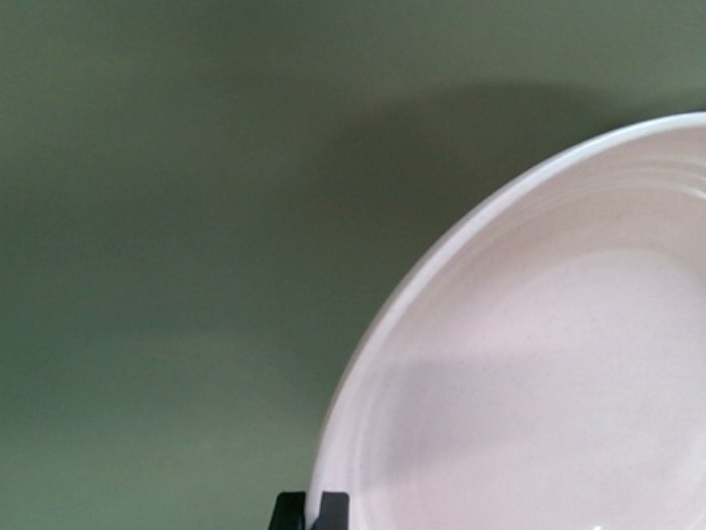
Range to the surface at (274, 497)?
36.0cm.
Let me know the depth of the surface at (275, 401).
31.8cm.
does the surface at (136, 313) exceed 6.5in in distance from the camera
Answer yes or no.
Yes.
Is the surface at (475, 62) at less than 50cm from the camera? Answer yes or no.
Yes.
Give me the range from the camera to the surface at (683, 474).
20.7cm.
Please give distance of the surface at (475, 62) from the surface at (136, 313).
18.0cm.
